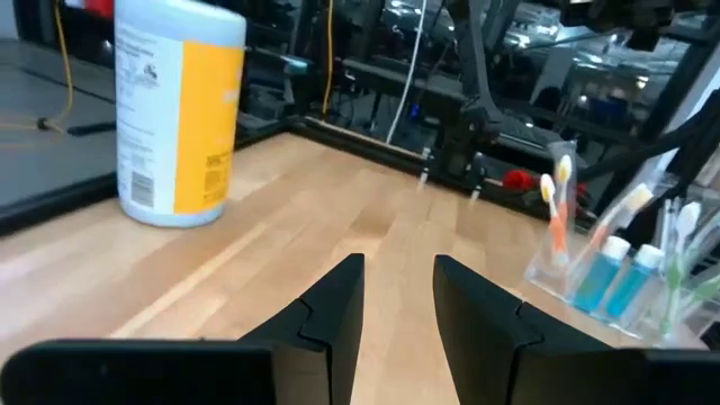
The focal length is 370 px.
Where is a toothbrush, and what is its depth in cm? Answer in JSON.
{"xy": [556, 232], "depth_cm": 44.6}
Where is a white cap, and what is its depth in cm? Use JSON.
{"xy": [615, 248], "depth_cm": 42.0}
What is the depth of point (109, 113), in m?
2.959
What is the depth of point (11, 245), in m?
0.296
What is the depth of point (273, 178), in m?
0.555
